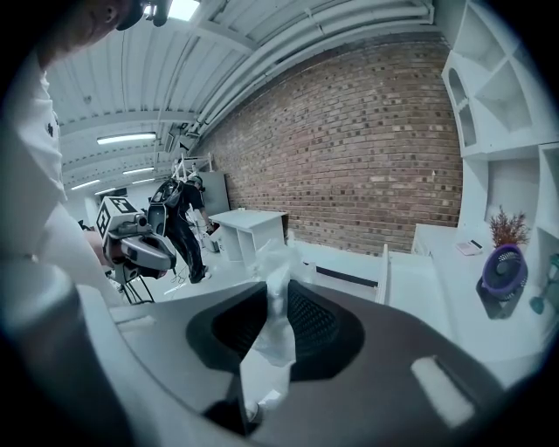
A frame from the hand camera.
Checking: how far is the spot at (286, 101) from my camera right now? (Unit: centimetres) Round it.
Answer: 124 cm
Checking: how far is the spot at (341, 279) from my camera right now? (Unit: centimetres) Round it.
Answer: 137 cm
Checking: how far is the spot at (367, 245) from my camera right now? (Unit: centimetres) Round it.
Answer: 116 cm
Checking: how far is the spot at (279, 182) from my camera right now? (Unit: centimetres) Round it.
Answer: 165 cm
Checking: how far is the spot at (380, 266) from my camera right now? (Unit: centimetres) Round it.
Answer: 108 cm
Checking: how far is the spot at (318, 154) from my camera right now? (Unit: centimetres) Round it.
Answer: 124 cm
